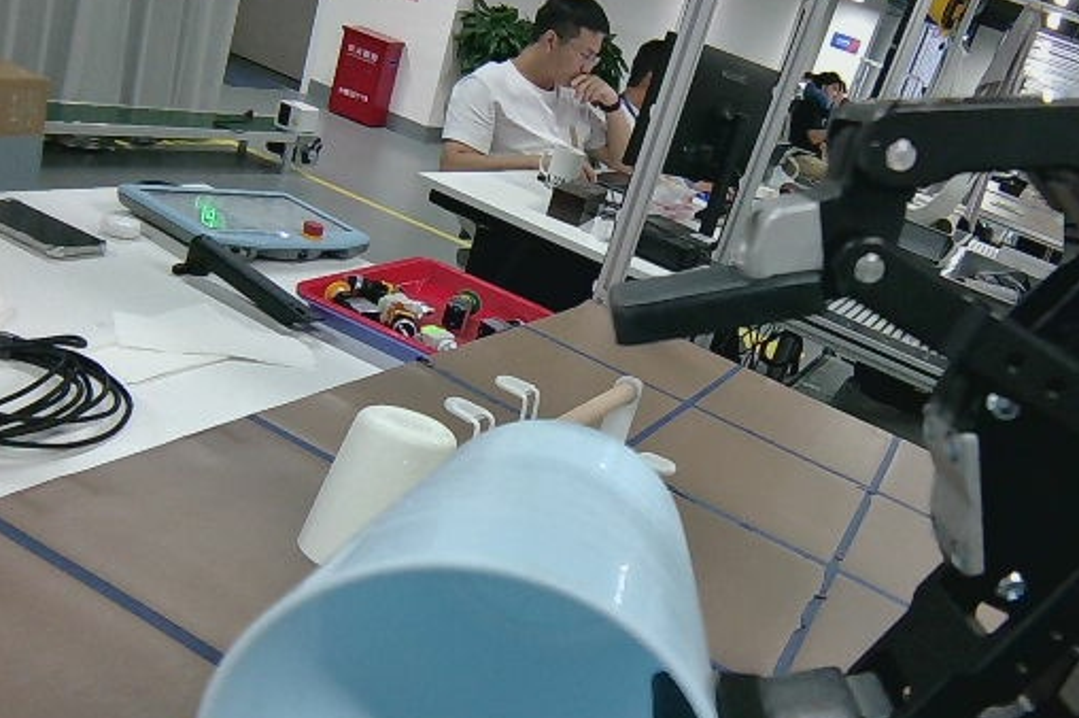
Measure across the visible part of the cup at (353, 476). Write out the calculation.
True span ≈ 8.4 cm
Opposite edges: (308, 515), (426, 415)
Span in the image = √((426 − 308)² + (515 − 415)²) = 155 px
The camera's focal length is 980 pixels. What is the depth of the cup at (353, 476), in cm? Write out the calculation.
Depth = focal length × true span / span in the image = 980 × 8.4 / 155 = 53.1 cm
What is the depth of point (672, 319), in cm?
16.9
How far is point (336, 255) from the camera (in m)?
1.449
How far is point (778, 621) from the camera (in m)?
0.801
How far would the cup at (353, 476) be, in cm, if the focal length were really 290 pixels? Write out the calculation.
Depth = focal length × true span / span in the image = 290 × 8.4 / 155 = 15.7 cm
